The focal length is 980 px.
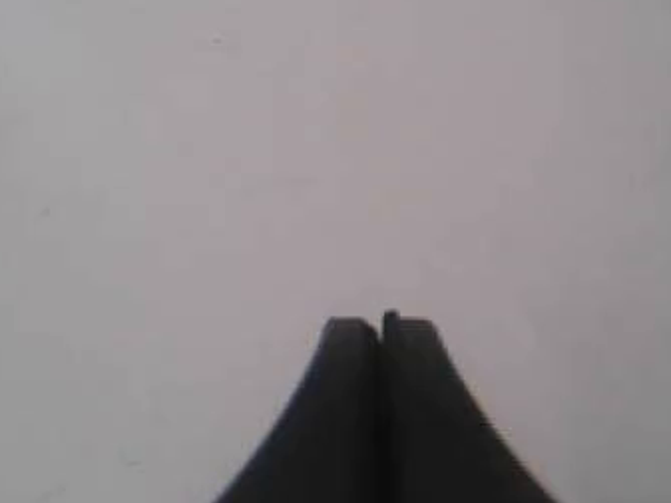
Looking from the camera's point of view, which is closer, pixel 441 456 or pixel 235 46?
pixel 441 456

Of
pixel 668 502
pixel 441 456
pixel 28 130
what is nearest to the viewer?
pixel 441 456

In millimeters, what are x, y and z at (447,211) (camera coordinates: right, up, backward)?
(31, 11, -268)

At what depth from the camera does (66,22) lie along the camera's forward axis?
33.6 cm

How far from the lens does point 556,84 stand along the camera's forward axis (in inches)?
11.34

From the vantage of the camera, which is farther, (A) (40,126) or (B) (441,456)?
(A) (40,126)

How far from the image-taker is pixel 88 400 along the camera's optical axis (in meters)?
0.25

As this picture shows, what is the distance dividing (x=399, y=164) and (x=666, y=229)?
7.5cm

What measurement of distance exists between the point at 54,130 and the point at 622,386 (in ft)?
0.60

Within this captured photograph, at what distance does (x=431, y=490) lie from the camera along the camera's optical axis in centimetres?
8.2

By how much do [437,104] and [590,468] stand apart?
116 millimetres

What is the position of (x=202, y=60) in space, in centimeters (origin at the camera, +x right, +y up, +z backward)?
(-4.4, 6.2, -31.6)

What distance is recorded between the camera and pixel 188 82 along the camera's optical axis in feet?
1.02

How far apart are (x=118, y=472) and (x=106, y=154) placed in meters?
0.10

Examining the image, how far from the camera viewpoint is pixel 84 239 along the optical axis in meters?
0.28

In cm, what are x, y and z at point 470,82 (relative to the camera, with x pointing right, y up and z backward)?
(4.1, 5.1, -29.3)

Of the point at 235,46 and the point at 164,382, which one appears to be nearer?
the point at 164,382

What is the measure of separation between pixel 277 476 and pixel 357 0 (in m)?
0.26

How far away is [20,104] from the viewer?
0.32 metres

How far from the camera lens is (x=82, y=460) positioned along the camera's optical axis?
0.797ft

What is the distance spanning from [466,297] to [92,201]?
0.370ft

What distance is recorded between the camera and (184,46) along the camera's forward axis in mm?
321

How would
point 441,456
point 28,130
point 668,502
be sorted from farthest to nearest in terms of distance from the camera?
point 28,130
point 668,502
point 441,456
